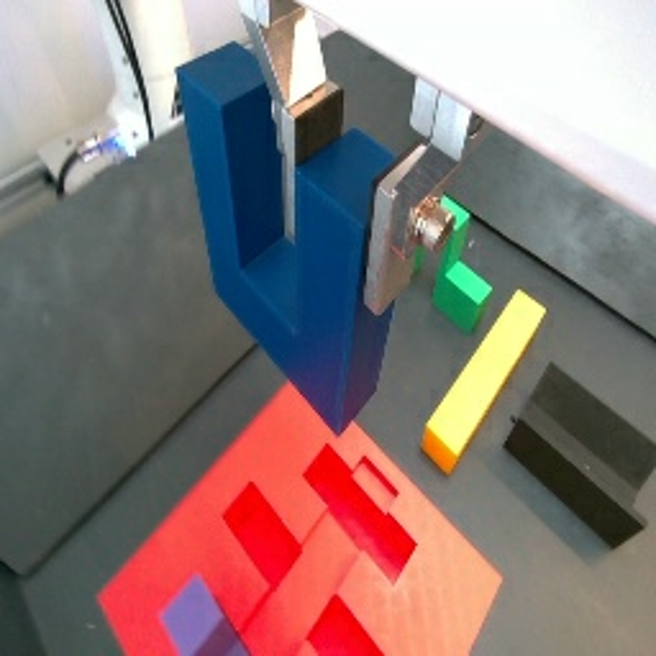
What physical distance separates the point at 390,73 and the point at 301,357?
526 mm

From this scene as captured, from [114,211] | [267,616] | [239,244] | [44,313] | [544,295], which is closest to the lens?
[239,244]

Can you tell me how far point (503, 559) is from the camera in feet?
1.241

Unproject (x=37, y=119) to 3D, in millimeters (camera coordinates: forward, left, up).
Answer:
(675, 481, 270)

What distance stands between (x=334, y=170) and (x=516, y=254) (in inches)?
20.46

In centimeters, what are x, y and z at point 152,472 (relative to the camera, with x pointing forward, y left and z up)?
(41.9, 17.6, -11.2)

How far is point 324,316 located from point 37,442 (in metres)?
0.333

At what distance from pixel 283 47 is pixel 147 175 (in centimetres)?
34.2

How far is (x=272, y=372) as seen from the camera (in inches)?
18.93

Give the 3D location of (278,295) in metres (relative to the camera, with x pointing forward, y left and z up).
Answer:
(0.208, 0.022, 0.014)

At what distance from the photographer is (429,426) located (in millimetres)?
405

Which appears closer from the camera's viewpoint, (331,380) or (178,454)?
(331,380)

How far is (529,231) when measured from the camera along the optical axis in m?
0.570

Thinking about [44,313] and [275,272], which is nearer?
[275,272]

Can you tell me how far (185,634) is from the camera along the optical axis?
0.830 feet

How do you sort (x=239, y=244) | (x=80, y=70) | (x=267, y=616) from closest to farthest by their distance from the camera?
1. (x=239, y=244)
2. (x=267, y=616)
3. (x=80, y=70)

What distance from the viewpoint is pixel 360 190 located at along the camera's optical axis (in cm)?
13.9

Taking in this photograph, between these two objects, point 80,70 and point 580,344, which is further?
point 80,70

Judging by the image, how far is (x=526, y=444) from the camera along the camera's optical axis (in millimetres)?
406

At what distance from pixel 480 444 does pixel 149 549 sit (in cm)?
33.6

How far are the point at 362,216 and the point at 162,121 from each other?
514 mm

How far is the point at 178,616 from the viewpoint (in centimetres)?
25.8

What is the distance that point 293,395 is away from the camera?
401 mm
